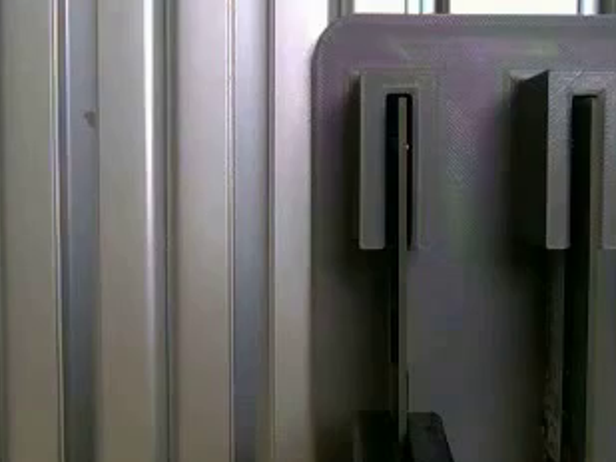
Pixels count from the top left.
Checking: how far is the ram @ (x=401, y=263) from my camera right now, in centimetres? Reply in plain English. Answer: The ram @ (x=401, y=263) sits 15.2 cm from the camera.
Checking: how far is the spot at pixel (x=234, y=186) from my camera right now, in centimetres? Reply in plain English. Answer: The spot at pixel (x=234, y=186) sits 18.2 cm from the camera.
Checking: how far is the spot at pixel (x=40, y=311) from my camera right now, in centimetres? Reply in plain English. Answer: The spot at pixel (x=40, y=311) sits 18.5 cm from the camera.
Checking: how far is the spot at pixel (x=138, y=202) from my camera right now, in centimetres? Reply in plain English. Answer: The spot at pixel (x=138, y=202) sits 18.3 cm from the camera.
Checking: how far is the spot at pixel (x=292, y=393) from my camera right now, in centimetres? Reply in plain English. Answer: The spot at pixel (x=292, y=393) sits 18.3 cm from the camera.
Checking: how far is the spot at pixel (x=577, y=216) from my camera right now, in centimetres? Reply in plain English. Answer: The spot at pixel (x=577, y=216) sits 15.3 cm from the camera.
